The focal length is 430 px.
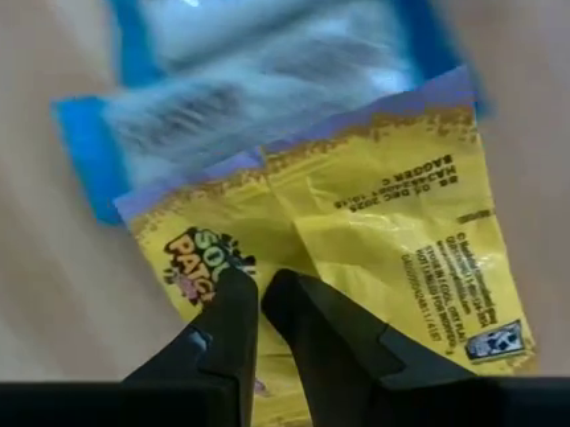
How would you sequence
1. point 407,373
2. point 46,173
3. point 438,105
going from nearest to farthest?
point 407,373, point 438,105, point 46,173

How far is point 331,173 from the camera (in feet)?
0.30

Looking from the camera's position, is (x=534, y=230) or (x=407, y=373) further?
(x=534, y=230)

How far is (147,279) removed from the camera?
0.11 m

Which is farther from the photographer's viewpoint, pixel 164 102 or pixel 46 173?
pixel 46 173

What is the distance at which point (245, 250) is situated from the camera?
0.321ft

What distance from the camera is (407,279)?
9.5cm

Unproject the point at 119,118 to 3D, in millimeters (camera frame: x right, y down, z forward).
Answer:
(-38, -22, 95)

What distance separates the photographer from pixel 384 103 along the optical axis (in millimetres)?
87

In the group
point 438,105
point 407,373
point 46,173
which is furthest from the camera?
point 46,173

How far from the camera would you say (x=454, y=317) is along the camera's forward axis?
3.77 inches

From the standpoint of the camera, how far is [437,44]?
8.6cm

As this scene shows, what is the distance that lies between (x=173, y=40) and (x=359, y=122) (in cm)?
4.3

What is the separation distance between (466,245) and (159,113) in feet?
0.23

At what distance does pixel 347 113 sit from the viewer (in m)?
0.09

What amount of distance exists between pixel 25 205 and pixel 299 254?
0.08 meters

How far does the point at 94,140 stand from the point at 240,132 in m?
0.04

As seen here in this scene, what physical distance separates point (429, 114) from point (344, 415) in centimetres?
5.7

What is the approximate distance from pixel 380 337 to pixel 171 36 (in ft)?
0.24

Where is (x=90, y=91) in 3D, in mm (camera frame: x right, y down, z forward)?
(-50, -31, 106)

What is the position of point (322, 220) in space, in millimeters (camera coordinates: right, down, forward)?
(8, 1, 95)

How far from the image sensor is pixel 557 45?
0.09 meters
